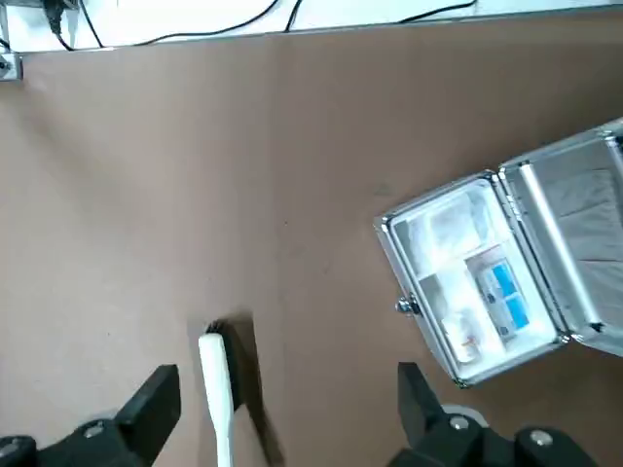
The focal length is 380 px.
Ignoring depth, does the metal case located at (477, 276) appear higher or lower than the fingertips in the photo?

higher

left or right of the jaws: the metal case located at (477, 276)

right

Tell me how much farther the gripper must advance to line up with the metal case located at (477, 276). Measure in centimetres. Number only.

35.1

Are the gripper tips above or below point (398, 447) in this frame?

above

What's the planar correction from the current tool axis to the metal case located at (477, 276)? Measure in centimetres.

right: 23.0, down: 4.3

